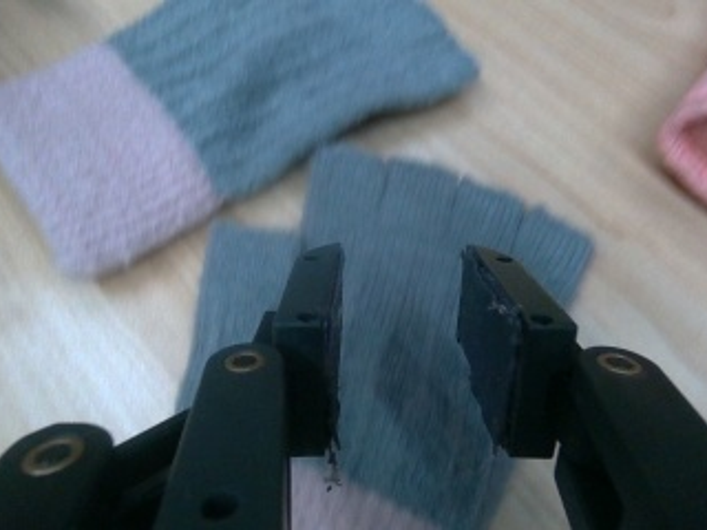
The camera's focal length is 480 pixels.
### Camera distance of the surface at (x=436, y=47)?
174 mm

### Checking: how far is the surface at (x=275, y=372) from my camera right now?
66 mm

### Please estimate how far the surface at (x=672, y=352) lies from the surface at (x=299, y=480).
117 mm

